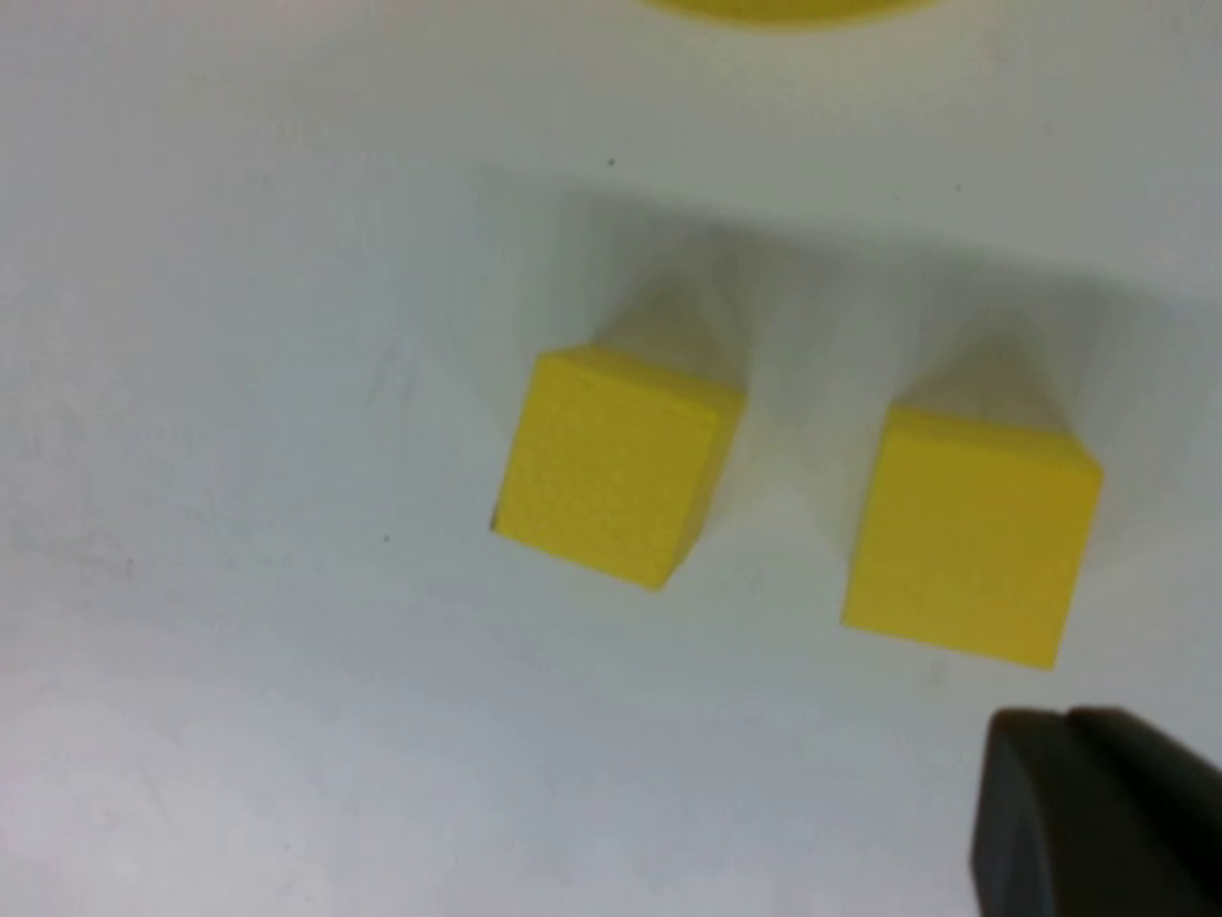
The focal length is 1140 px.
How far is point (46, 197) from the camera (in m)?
0.260
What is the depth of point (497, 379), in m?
0.247
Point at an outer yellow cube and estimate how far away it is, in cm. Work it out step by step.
Pixel: (978, 507)
Endpoints: (867, 509), (1079, 557)
Size in the image = √((1079 - 867)² + (557 - 509)²) = 217 px
Real size ≈ 3.5 cm
Depth = focal length × real size / size in the image = 1140 × 3.5 / 217 = 18.4 cm
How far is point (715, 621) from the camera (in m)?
0.247
